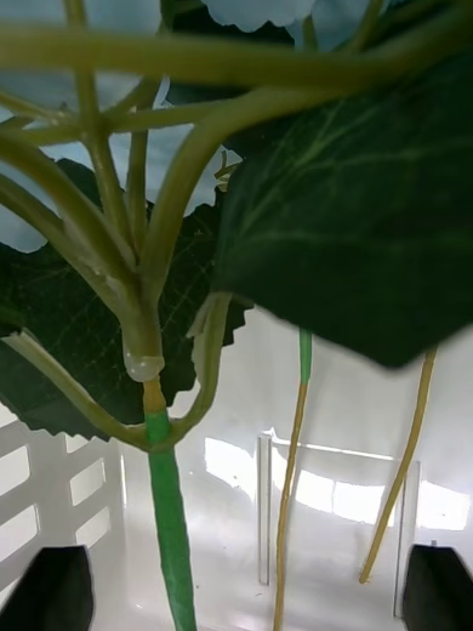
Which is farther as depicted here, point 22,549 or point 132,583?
point 132,583

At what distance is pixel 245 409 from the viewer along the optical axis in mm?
203

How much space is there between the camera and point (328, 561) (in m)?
0.203

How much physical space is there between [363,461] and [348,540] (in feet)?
0.124

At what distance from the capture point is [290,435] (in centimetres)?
19.8

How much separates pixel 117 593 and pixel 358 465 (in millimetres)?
145

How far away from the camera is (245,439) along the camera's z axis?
206 mm

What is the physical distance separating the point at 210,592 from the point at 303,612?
0.047 m

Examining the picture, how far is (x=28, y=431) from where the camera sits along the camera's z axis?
182 mm

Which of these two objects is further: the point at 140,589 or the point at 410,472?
the point at 140,589

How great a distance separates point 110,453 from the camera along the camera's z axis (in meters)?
0.227

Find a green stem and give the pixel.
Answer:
(169, 543)

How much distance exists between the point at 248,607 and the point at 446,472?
118 mm

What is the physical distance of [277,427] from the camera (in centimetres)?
19.9

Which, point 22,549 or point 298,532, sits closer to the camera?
point 22,549

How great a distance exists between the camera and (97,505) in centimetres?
22.3

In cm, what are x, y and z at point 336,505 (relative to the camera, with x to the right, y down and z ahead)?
(4.2, 8.0, 19.6)

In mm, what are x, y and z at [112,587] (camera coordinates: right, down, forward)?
(-62, 137, 236)
